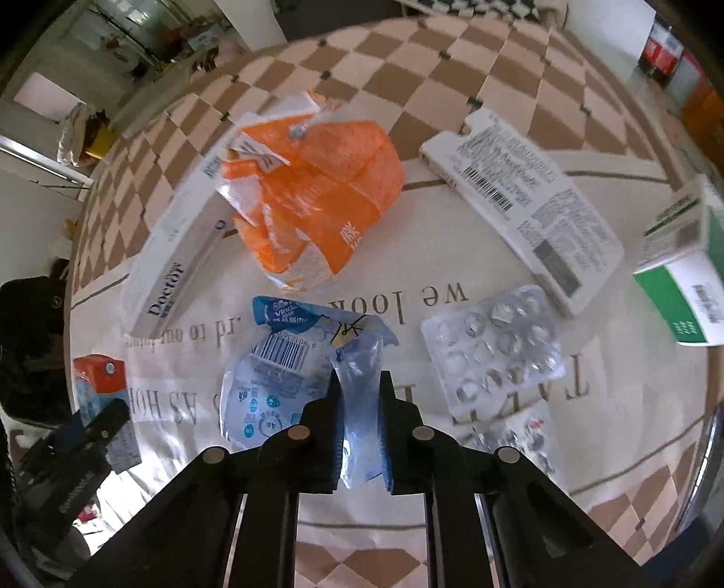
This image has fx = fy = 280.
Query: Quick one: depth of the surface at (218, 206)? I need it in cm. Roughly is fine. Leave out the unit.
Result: 18
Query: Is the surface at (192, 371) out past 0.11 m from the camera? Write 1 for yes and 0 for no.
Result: 1
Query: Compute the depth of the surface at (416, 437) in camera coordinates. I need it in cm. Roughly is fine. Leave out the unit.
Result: 7
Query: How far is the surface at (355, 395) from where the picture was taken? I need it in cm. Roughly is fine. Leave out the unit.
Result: 10
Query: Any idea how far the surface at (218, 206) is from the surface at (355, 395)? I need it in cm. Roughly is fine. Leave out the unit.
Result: 16
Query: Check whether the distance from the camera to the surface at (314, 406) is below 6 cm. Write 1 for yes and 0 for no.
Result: 0
